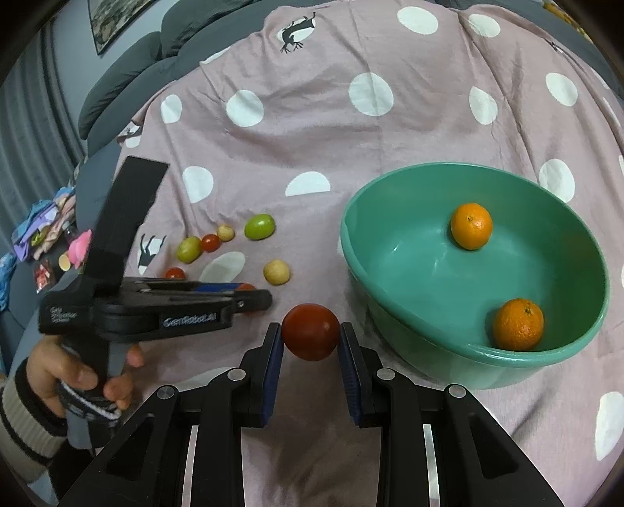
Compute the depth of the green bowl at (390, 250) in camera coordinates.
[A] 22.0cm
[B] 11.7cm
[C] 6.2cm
A
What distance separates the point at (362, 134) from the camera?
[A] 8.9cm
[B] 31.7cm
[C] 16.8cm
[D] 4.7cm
B
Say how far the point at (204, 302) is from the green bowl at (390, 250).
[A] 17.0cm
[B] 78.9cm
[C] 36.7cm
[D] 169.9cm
A
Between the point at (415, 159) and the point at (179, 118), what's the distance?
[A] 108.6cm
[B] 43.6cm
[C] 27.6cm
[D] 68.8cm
B
